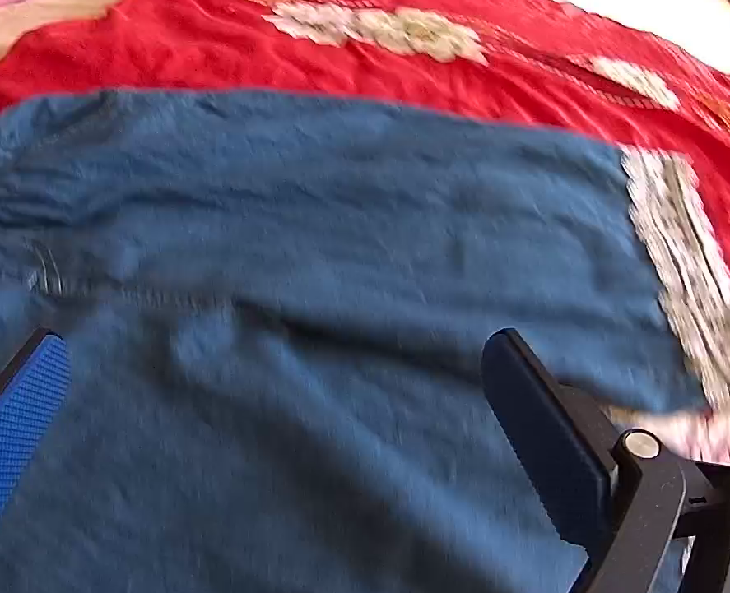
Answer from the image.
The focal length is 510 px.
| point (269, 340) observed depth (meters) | 0.20 |
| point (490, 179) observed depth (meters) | 0.29 |
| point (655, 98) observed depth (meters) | 0.41 |
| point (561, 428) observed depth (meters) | 0.08 |
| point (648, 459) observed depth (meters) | 0.07 |
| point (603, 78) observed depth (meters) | 0.40 |
